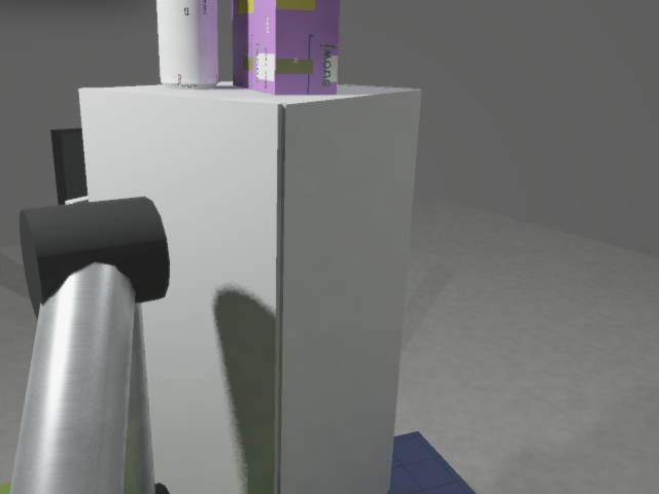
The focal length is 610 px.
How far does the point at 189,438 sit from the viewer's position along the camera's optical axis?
0.645 metres

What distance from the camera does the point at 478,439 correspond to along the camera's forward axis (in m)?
2.505

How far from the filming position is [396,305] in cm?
79.4

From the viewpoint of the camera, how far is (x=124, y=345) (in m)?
0.418

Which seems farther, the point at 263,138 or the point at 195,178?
the point at 195,178

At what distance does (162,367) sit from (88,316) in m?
0.246

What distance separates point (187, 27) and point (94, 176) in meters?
0.178

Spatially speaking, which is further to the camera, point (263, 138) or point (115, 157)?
point (115, 157)

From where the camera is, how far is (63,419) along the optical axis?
1.198 feet

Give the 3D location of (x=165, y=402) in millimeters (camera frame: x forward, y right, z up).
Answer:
(651, -176, -168)

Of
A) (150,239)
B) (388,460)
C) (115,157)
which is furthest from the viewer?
(388,460)

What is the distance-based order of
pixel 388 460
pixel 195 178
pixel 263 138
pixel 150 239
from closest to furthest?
pixel 150 239, pixel 263 138, pixel 195 178, pixel 388 460

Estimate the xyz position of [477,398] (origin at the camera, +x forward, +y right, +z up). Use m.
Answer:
(2.803, 0.668, -0.687)

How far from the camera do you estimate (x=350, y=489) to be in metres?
0.771

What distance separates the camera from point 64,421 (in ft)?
1.196

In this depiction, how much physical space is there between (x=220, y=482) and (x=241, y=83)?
43.3cm

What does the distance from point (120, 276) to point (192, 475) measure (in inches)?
12.36

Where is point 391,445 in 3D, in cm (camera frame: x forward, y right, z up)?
(88.0, 8.9, -28.3)

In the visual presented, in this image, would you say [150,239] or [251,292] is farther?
[251,292]

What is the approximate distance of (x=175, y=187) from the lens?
1.853 feet

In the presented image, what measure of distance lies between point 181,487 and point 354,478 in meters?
0.222

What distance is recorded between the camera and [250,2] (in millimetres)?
626

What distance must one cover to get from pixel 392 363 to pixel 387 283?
13.1 cm
